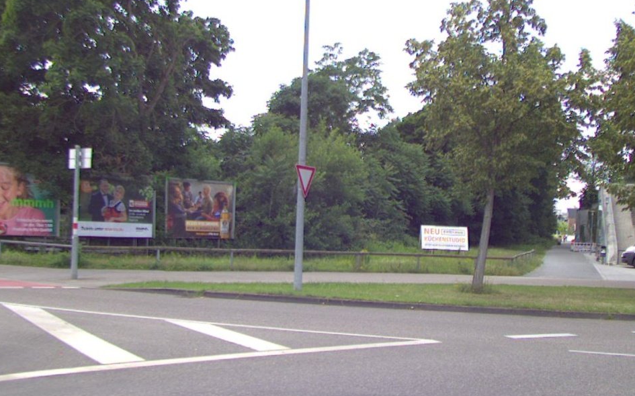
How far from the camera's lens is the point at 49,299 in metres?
13.1

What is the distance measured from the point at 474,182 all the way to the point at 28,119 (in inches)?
715

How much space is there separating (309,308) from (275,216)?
19371 millimetres

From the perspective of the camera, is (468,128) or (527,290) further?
(527,290)

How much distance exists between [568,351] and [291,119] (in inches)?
1399

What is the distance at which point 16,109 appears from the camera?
2478cm

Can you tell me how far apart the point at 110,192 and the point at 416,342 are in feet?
70.9

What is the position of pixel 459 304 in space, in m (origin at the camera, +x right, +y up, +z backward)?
(3.05, -2.21, -14.24)

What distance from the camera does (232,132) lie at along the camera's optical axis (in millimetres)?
39767

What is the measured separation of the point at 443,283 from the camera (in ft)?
66.8

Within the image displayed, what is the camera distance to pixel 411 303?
1440 cm

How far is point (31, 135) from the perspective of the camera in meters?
25.3

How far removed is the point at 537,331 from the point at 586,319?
2864mm

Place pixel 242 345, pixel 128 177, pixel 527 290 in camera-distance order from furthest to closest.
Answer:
1. pixel 128 177
2. pixel 527 290
3. pixel 242 345

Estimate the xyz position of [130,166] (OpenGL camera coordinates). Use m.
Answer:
(-7.60, 1.21, -27.19)

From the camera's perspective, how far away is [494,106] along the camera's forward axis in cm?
1604

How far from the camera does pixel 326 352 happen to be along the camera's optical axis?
8.30 metres

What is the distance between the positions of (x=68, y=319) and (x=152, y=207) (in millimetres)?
25220

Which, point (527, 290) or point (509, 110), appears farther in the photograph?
point (527, 290)

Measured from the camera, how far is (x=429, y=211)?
56243 mm

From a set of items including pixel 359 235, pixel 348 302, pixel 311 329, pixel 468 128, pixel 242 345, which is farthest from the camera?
pixel 359 235

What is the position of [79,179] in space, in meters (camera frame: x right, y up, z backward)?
(-9.68, 0.71, -27.32)

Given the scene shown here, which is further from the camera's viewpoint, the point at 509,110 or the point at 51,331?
the point at 509,110
